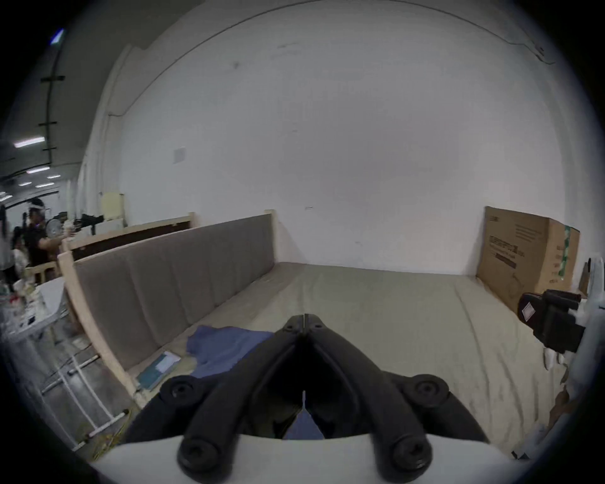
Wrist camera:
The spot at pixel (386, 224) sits 103.6 centimeters from the camera.
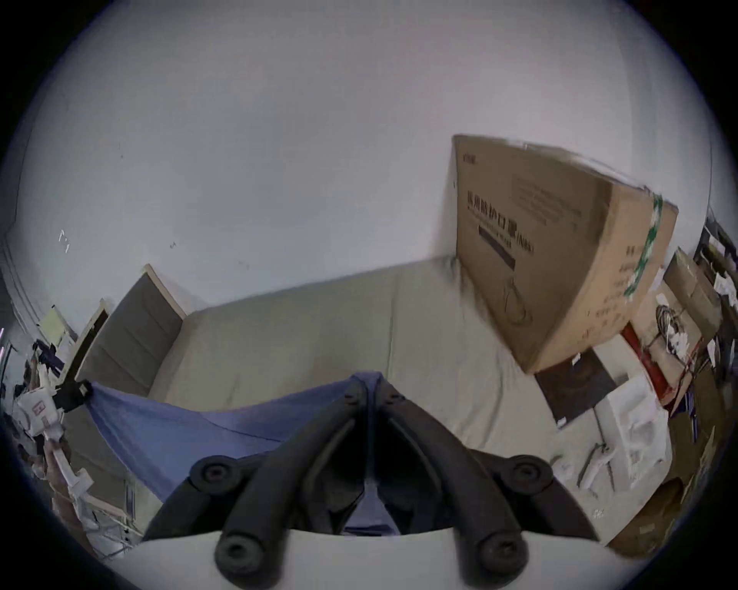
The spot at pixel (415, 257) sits 90.4 centimeters from the camera.
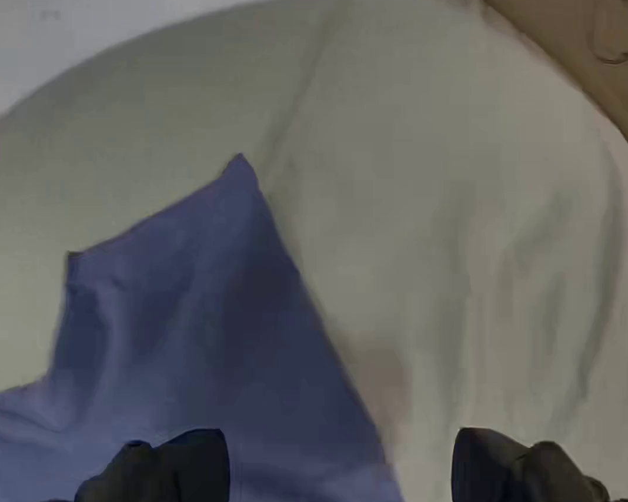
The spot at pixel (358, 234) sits 20.2 centimeters from the camera.
